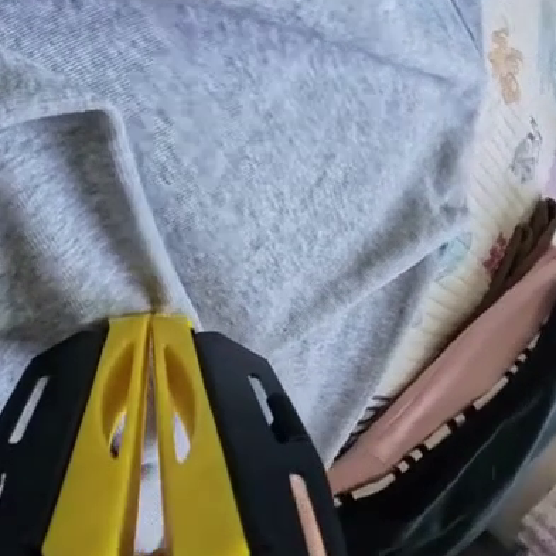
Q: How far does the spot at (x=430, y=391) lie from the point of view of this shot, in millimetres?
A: About 353 millimetres.
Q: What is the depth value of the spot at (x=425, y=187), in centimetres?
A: 27.1 centimetres.
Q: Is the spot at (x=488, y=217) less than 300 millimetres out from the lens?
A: no
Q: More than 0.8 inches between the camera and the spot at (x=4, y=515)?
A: yes
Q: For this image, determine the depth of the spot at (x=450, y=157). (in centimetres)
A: It's roughly 28.0 centimetres from the lens.
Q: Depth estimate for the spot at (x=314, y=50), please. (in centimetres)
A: 18.9 centimetres, roughly.
